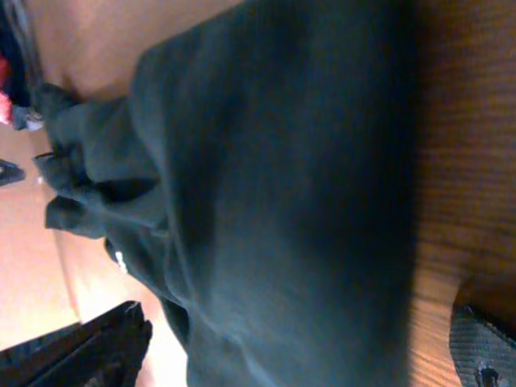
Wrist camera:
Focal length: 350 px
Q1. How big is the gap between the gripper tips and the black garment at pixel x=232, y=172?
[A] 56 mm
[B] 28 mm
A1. A

